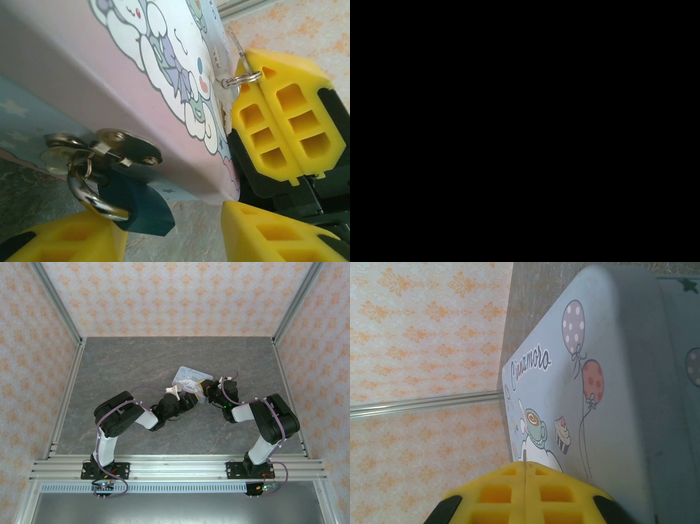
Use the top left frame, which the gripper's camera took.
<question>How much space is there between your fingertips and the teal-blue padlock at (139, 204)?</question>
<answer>3.1 cm.</answer>
